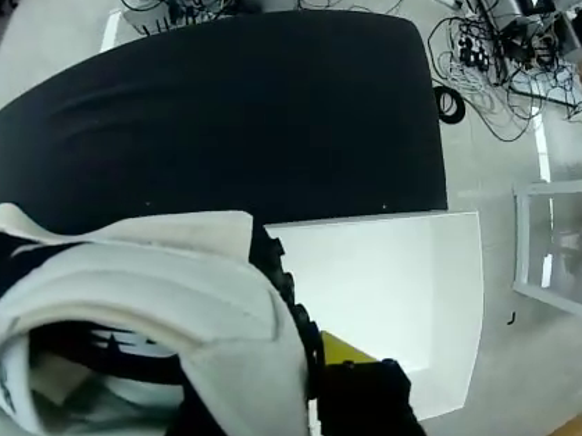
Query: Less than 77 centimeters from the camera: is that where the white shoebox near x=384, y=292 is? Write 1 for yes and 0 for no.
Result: 1
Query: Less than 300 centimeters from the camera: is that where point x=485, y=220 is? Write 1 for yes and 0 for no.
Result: 1
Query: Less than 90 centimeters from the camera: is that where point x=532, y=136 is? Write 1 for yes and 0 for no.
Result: 0
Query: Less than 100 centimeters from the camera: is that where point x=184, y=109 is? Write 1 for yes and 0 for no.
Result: 1
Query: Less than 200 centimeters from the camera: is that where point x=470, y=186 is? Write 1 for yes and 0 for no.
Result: 1
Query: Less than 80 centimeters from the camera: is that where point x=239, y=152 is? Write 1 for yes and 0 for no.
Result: 1
